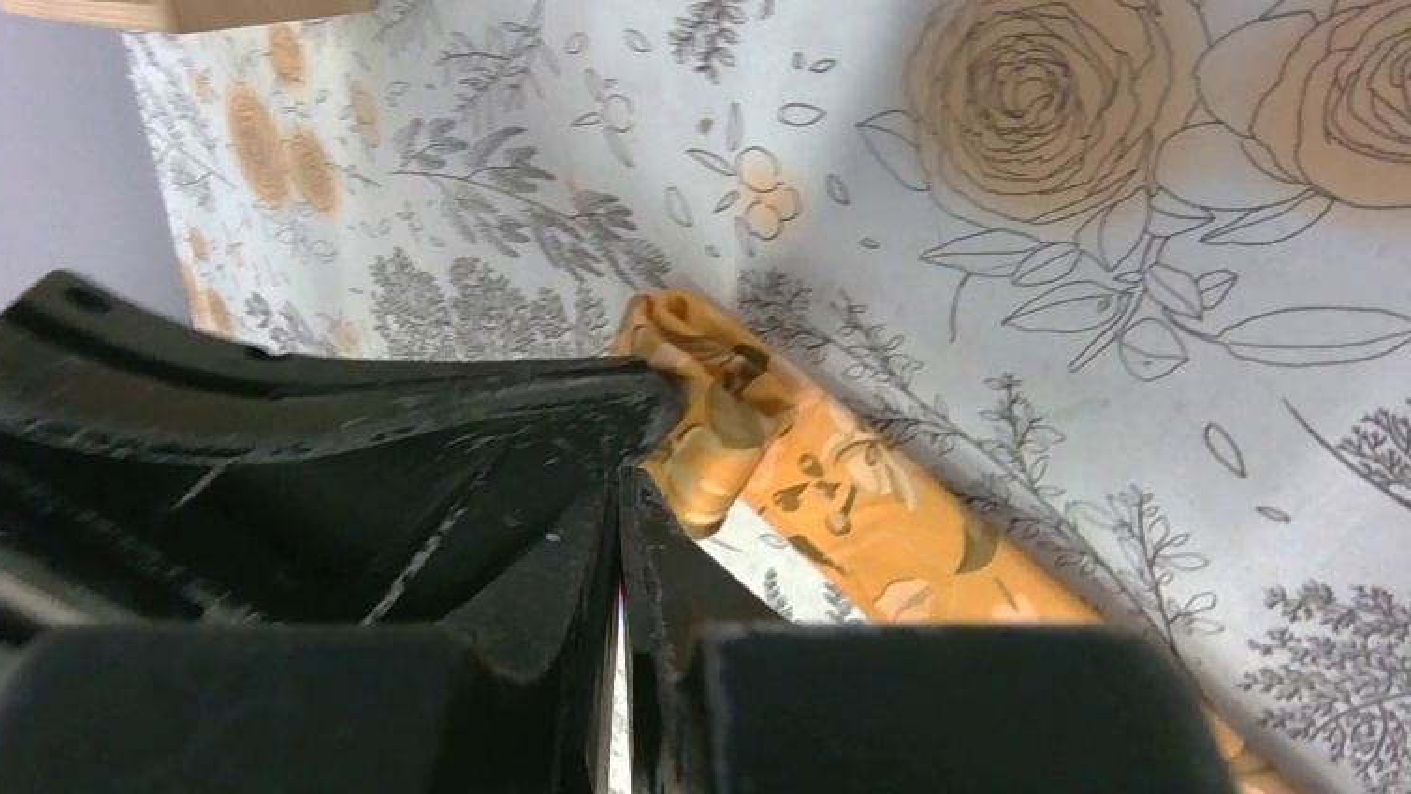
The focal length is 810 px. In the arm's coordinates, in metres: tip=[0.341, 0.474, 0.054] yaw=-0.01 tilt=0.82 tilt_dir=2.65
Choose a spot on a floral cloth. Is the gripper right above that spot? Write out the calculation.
Floral cloth: pixel (1011, 154)
Spot straight below the gripper: (729, 413)
Offset right in the image ≈ 0.041 m
Offset up in the image ≈ 0.058 m
Image right, in the arm's axes = (cos(yaw), sin(yaw)) = (cos(-0.01), sin(-0.01)) = (1.000, -0.010)
Image up, in the arm's axes = (-sin(yaw), cos(yaw)) = (0.010, 1.000)
Move = offset right × image right + offset up × image up = 0.041 × (1.000, -0.010) + 0.058 × (0.010, 1.000) = (0.042, 0.058) m
Target = tip + move = (0.341, 0.474) + (0.042, 0.058) = (0.383, 0.532) m
Distance to move = √(0.042² + 0.058²) = 0.072 m
Lined up (within 0.02 m)? 0.072 ≥ 0.02, so no
